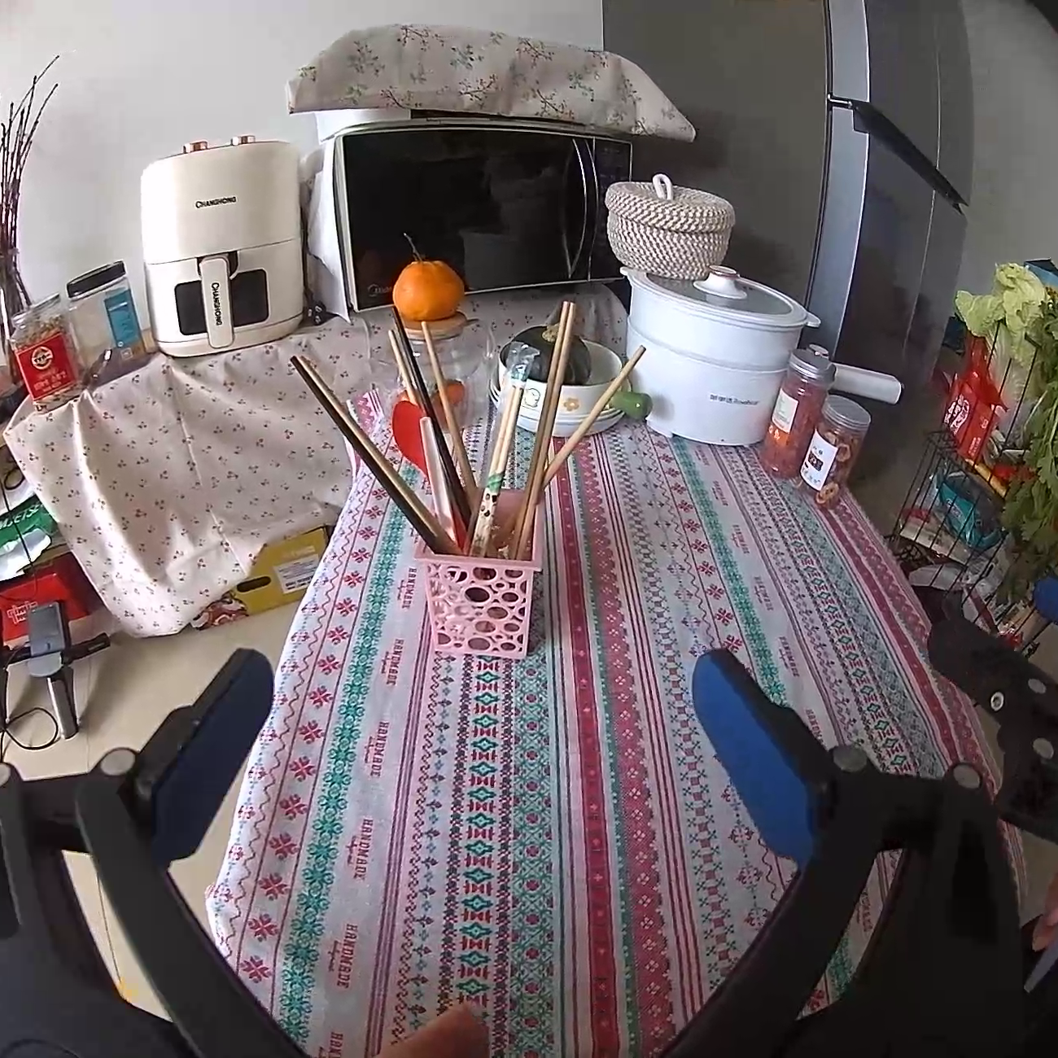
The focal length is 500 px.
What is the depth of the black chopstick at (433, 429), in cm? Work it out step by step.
Physical size: about 14.5 cm
Opposite edges: (395, 327), (469, 523)
Apparent size = sqrt((469 - 395)^2 + (523 - 327)^2) = 210 px
Distance from the camera = focal length * physical size / apparent size = 500 * 14.5 / 210 = 34.5 cm
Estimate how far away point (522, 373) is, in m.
0.528
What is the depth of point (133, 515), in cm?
58.7
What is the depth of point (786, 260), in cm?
60.8
